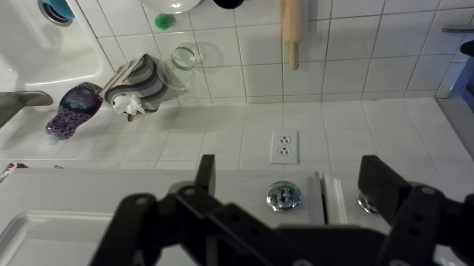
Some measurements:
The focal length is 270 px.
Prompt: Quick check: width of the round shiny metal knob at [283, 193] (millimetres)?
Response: Approximately 31 mm.

